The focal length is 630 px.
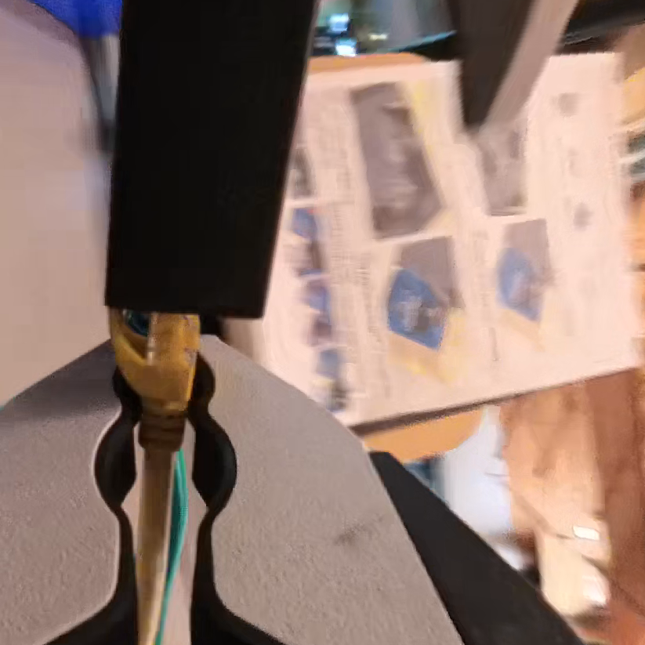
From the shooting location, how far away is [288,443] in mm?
97

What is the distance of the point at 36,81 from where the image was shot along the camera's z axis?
1.252 ft

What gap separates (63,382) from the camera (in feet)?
0.333

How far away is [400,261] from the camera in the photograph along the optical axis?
57.2 centimetres

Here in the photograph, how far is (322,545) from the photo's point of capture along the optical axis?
0.262 feet

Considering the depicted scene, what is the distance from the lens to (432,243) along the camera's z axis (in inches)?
23.26

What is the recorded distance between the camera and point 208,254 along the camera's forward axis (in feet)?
0.272

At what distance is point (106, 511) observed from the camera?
77 mm

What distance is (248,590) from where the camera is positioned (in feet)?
0.233
